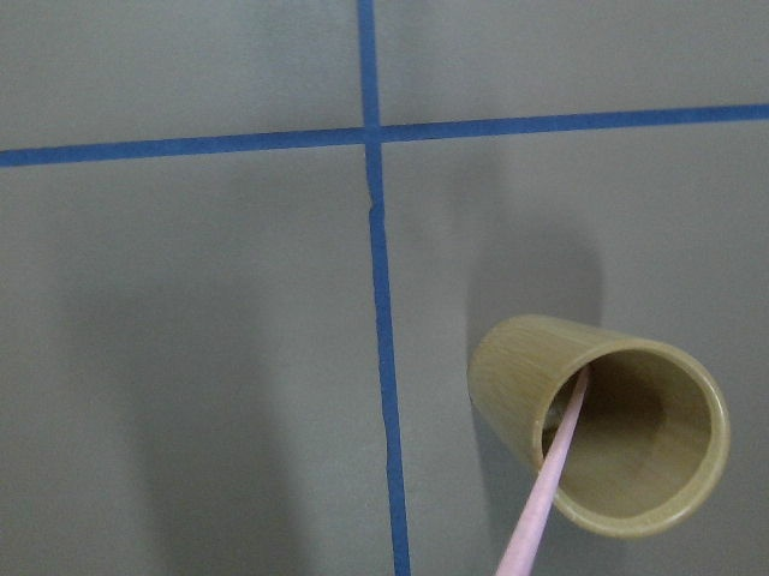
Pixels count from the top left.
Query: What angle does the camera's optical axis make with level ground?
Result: ~86 deg
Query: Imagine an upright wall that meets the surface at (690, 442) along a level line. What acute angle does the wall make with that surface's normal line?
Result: ~88 deg
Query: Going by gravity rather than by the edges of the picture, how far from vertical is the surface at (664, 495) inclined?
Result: ~2 deg
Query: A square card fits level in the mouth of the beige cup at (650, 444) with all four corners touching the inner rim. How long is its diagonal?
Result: ~0.074 meters
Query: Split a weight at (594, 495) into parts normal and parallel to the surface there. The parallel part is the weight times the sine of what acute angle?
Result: ~88 deg
